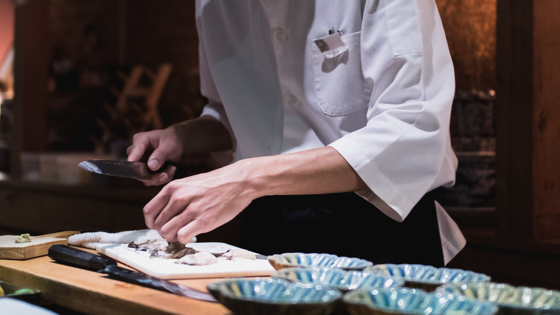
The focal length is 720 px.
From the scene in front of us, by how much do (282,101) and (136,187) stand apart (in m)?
2.68

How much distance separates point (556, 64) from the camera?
2592 mm

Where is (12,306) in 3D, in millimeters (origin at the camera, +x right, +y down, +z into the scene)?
(-344, 192, 905)

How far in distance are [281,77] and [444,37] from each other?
0.39m

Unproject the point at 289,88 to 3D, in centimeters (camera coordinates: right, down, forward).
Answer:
(2, -16, 173)

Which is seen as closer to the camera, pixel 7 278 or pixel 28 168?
pixel 7 278

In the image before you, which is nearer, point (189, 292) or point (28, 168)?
point (189, 292)

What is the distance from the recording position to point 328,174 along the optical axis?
1.39m

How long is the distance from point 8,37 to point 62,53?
0.66 meters

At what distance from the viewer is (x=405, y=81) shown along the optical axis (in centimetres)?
144

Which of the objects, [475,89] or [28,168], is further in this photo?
[28,168]

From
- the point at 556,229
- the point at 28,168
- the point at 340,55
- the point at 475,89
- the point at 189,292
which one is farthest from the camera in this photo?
the point at 28,168

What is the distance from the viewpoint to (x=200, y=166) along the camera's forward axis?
482 centimetres

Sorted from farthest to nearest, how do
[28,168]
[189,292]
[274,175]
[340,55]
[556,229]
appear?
[28,168], [556,229], [340,55], [274,175], [189,292]

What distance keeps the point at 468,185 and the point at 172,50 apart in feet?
11.3

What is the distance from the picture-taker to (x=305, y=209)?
5.39 ft

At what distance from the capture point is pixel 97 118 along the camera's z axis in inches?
220

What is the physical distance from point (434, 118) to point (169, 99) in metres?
4.50

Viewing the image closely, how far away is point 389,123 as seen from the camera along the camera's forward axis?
4.62 feet

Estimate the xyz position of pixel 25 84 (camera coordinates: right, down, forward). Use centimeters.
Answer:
(-186, -54, 519)

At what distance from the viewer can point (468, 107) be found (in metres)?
3.09

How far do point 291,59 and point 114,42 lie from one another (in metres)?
5.00

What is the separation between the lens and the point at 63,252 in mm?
1374
